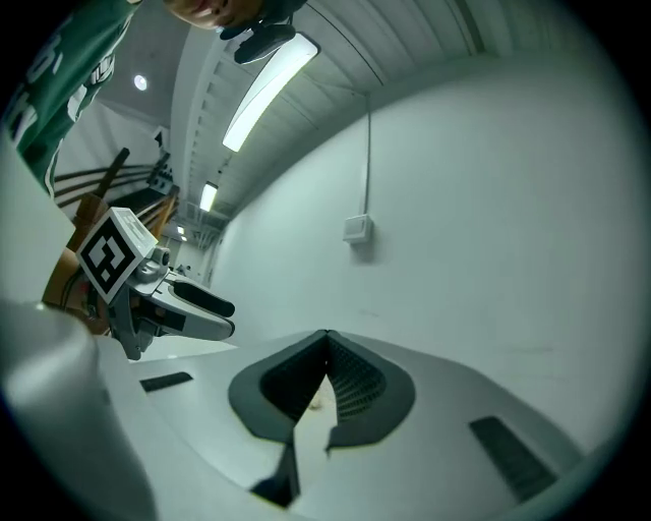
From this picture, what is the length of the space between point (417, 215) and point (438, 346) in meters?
0.347

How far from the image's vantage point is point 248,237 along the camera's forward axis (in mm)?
1489

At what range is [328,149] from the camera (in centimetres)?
89.3

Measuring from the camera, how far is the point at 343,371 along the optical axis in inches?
3.18

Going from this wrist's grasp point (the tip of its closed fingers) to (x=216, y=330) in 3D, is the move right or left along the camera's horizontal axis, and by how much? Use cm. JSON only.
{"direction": "left", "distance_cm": 10.6}

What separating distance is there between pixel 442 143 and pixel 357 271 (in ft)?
1.757

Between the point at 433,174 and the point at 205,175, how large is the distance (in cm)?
308.4

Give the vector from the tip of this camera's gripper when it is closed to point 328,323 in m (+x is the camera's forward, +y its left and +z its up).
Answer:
(0.399, -0.012, -0.170)

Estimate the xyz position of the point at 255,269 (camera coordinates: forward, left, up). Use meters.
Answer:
(1.094, 0.534, -0.081)

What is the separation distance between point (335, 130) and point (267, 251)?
1.013 m

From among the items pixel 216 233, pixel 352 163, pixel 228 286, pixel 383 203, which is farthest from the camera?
pixel 216 233

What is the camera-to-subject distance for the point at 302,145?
4.217 feet

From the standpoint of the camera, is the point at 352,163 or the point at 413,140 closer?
the point at 413,140

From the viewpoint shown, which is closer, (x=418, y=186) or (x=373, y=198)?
(x=418, y=186)

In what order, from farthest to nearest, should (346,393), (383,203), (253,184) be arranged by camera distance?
(253,184)
(383,203)
(346,393)

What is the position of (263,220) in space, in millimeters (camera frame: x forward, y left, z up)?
(1292, 560, 341)

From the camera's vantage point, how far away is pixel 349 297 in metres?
0.481

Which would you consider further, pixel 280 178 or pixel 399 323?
pixel 280 178

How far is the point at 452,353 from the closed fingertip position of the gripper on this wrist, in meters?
0.352

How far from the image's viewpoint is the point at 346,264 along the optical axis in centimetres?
52.8

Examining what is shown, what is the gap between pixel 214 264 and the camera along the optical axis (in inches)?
115.36

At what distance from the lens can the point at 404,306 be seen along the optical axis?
1.173ft

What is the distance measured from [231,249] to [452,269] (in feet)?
7.673

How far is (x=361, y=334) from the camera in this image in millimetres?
413

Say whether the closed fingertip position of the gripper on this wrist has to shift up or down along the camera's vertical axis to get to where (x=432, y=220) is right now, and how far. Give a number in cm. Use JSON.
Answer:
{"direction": "up", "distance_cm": 15.7}

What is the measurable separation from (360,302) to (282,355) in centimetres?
40.6

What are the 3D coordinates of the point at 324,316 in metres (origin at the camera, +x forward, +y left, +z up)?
(0.523, 0.006, -0.208)
